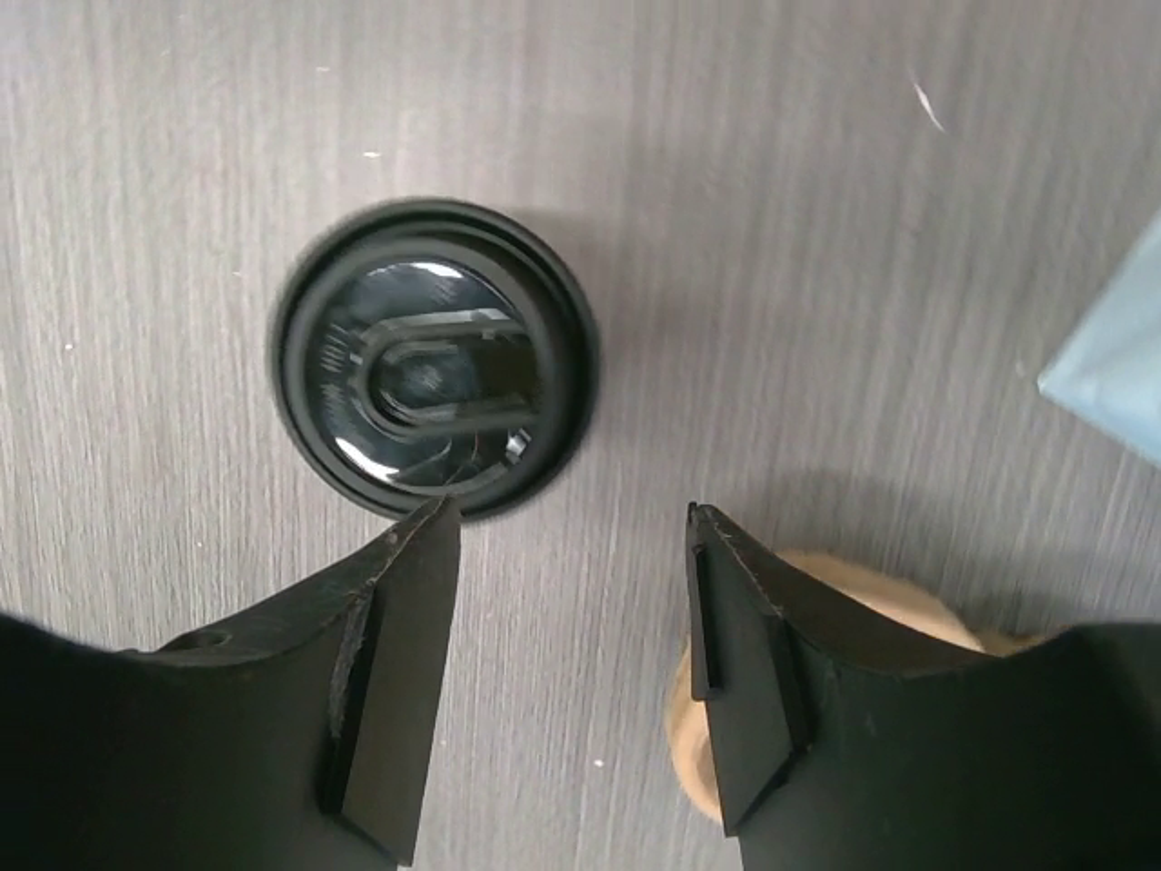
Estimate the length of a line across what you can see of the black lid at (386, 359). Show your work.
Real size ≈ 8.4 cm
Edges: (273, 359), (597, 359)
Size in the image = 597 − 273 = 324 px
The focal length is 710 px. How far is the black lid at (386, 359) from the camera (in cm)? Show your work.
Depth = focal length × real size / size in the image = 710 × 8.4 / 324 = 18.4 cm
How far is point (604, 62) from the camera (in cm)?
25.4
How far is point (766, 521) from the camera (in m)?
0.302
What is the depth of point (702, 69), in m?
0.255
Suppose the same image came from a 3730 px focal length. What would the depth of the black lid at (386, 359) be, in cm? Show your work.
Depth = focal length × real size / size in the image = 3730 × 8.4 / 324 = 96.7 cm
